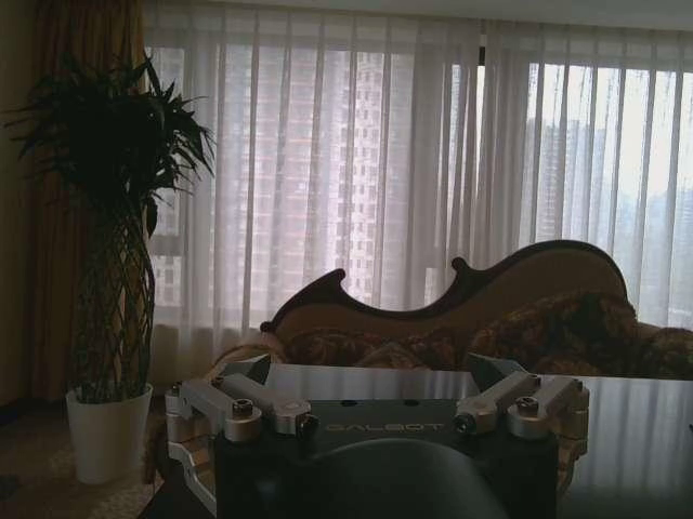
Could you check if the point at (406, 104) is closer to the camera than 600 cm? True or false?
true
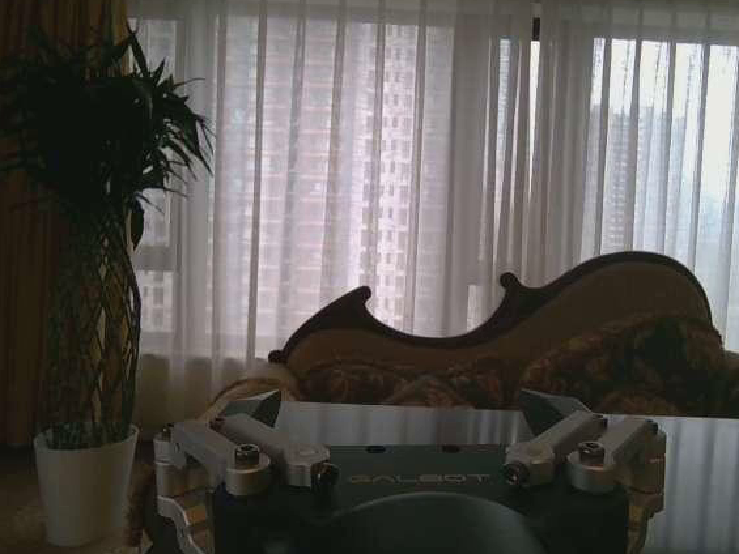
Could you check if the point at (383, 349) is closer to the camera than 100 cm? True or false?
false
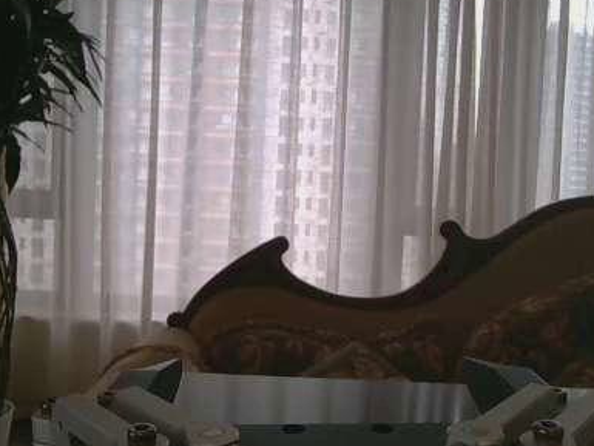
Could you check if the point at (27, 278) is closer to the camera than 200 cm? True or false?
false
